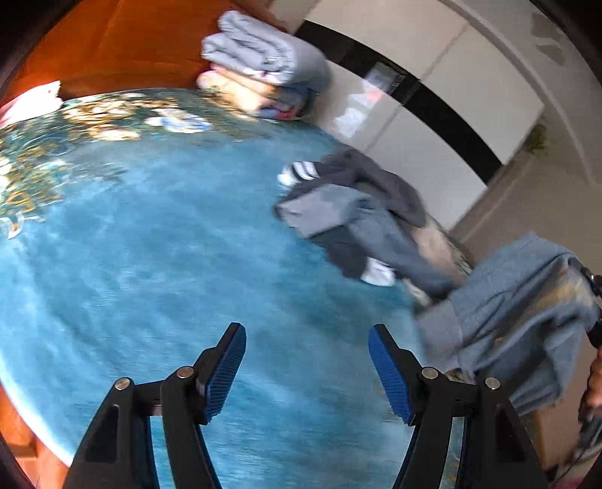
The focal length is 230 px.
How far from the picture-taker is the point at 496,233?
2.402m

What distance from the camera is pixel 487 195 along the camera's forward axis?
2.714 metres

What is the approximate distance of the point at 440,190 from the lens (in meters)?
1.658

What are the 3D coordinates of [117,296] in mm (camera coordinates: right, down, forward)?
(-153, 27, 142)

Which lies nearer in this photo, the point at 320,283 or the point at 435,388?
the point at 435,388

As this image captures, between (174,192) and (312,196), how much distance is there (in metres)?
0.197

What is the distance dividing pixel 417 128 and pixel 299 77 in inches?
48.20

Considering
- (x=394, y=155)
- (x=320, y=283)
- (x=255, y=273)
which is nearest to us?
(x=255, y=273)

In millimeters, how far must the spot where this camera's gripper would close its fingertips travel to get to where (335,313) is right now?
147

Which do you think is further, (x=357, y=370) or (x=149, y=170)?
(x=149, y=170)

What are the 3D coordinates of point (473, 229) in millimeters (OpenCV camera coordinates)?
(2705, -552, 2917)

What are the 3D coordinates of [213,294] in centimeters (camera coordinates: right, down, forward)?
(-8.5, 2.8, 20.1)

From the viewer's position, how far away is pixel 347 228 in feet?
1.086

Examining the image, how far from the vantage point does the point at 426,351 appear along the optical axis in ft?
1.020

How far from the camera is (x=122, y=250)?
16.9 cm

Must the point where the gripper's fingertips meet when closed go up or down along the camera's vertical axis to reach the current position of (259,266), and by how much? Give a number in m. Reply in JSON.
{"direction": "up", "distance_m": 0.032}

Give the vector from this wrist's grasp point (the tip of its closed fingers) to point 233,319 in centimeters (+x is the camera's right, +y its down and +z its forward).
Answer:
(-6.3, 1.5, 6.5)

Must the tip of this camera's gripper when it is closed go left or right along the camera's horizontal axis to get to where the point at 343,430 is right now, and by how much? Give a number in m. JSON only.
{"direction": "right", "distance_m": 0.036}

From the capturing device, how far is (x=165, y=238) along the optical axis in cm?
21.0

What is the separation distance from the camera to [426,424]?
47 millimetres

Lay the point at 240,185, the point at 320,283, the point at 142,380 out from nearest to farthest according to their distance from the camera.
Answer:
1. the point at 142,380
2. the point at 320,283
3. the point at 240,185

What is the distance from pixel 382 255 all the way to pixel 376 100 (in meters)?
1.693

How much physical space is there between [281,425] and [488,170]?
2274 mm

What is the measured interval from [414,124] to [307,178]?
1.634m

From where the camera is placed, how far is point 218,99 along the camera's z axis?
0.761m

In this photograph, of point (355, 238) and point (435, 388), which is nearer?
point (435, 388)

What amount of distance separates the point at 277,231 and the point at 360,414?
0.256 meters
